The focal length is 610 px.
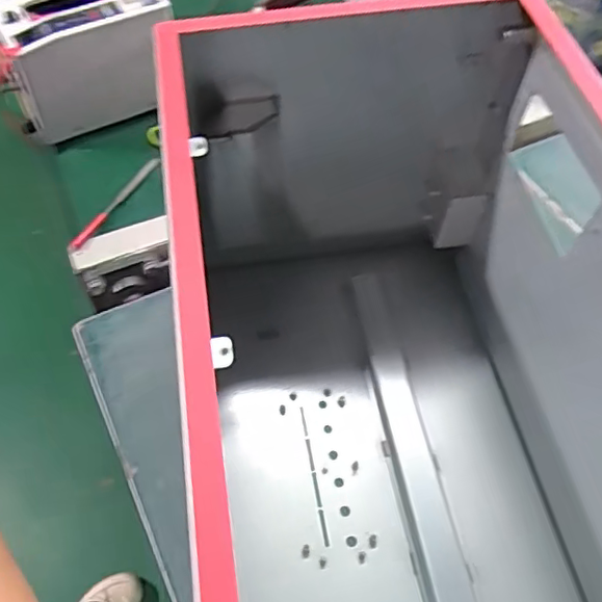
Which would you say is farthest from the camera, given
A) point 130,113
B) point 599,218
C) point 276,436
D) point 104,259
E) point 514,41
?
point 130,113

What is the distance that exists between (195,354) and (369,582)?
273 mm

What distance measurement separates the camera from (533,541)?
0.594 m

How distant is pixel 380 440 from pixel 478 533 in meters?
0.134

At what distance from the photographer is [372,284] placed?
0.708m

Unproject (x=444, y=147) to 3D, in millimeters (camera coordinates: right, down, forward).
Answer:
(145, -156, 640)

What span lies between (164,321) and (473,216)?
346mm

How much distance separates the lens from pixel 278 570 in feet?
1.767

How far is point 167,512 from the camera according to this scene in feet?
1.825

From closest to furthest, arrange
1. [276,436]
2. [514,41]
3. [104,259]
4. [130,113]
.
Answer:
1. [514,41]
2. [276,436]
3. [104,259]
4. [130,113]

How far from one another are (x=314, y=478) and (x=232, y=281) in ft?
0.841

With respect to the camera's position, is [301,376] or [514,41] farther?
[301,376]

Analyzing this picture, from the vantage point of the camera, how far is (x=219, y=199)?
1.947ft

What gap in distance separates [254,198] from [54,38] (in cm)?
36.9

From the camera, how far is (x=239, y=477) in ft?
1.918

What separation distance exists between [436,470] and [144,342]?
0.333 m

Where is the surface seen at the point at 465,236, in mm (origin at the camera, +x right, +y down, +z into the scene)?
(170, -66, 654)

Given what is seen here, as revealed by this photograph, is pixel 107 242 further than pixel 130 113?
No

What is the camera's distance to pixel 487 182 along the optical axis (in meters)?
0.600

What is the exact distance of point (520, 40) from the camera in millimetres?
519

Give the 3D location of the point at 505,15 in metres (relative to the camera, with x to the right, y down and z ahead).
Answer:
(0.164, -0.230, 0.513)

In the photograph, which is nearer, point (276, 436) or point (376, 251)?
point (276, 436)

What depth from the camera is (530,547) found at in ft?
1.944
